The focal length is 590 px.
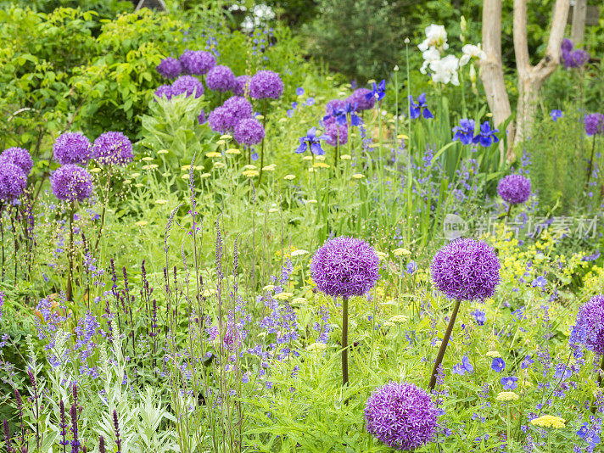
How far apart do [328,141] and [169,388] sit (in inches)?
129

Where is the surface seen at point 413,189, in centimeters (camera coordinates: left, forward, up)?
(-86, 459, 28)

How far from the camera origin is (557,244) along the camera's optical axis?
4239 mm

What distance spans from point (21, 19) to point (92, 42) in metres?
0.63

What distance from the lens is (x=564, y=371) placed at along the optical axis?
6.88 ft

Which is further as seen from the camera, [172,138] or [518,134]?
[518,134]

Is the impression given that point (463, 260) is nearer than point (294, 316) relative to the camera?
Yes

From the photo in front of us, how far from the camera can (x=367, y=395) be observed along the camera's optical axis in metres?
2.18

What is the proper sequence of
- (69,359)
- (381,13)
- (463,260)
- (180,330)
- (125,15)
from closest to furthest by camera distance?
(463,260), (69,359), (180,330), (125,15), (381,13)

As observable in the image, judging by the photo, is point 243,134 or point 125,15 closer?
point 243,134

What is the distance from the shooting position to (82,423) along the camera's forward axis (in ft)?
7.09

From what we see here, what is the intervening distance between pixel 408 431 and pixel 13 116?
4314 mm

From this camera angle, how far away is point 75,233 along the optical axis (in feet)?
10.9

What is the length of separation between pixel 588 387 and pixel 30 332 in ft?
7.88

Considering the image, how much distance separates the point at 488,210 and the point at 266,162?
1959mm

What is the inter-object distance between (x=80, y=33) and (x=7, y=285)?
3718mm

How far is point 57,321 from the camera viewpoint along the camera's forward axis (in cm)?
245

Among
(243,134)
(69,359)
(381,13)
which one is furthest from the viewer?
(381,13)

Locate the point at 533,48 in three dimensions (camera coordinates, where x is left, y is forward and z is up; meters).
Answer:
(-4.91, 12.68, 3.77)

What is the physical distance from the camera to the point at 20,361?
277cm

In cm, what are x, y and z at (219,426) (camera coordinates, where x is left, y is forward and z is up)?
(28, 201, -68)

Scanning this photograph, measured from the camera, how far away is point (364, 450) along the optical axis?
177 cm

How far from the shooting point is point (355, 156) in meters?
5.01
